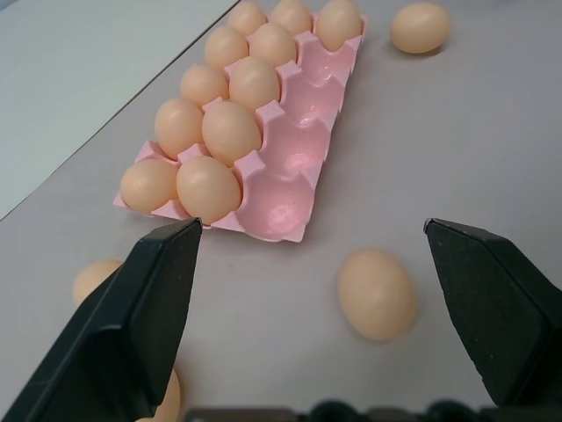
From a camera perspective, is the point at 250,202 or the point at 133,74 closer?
the point at 250,202

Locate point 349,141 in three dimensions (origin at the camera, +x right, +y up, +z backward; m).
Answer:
(0.050, 0.052, -0.254)

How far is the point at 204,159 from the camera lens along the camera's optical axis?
21.5 centimetres

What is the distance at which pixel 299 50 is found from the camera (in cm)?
27.5

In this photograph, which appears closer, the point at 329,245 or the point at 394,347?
the point at 394,347

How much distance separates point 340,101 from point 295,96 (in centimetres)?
3.6

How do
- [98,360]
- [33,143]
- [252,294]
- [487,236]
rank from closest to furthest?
1. [98,360]
2. [487,236]
3. [252,294]
4. [33,143]

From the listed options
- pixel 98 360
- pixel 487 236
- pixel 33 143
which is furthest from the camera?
pixel 33 143

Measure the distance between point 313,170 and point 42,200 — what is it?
0.749 feet

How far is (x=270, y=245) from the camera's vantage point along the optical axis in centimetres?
22.1

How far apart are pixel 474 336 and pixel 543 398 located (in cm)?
1.9

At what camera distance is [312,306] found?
19.1 centimetres

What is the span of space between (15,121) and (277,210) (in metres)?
0.31

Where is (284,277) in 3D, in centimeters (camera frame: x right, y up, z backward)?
(0.2, -3.8, -20.6)

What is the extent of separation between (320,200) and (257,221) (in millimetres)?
44

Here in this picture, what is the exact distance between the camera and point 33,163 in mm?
308

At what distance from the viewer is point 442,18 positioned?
0.27 meters

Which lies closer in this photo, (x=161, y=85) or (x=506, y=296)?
(x=506, y=296)

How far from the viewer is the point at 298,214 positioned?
217 millimetres

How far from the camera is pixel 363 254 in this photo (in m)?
0.18

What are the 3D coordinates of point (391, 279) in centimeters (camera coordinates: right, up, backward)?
(5.4, -3.2, -16.9)

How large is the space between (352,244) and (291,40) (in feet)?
0.56

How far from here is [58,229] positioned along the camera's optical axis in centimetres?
26.1
